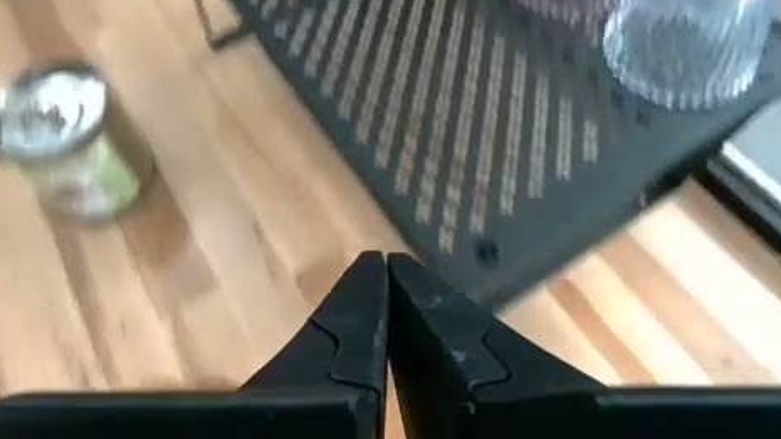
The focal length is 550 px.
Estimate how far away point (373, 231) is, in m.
0.372
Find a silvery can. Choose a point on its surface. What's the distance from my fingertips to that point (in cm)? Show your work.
Where the fingertips would meet: at (394, 273), depth ≈ 10.9 cm
Silvery can: at (41, 120), depth ≈ 32.5 cm
Forward = object depth − fingertip depth = 32.5 − 10.9 = 21.6 cm
Right of the fingertips ≈ -19.1 cm
Down from the fingertips ≈ -5.5 cm
Distance = √(forward² + right² + down²) = √(21.6² + (-19.1)² + (-5.5)²) = 29.4 cm
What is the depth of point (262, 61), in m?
0.455
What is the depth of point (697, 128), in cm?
24.3
